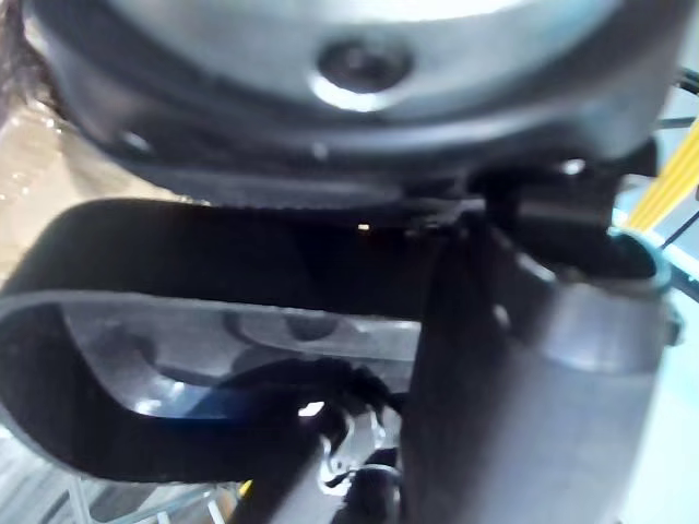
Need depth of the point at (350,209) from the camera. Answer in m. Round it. approximately 0.07 m
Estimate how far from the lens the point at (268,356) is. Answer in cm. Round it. approximately 15 cm
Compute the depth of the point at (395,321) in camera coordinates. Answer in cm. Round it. approximately 8 cm
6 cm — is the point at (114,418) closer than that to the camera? nope
